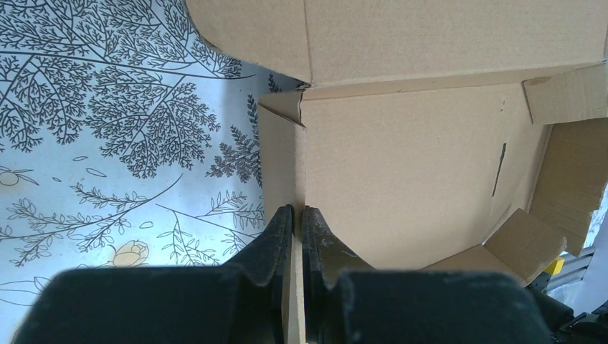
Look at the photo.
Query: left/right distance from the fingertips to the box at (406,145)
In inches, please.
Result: right 3.2 inches
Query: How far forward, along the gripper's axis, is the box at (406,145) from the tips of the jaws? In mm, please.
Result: 91 millimetres
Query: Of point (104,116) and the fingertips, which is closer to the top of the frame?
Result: point (104,116)
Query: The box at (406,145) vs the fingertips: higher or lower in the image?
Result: higher
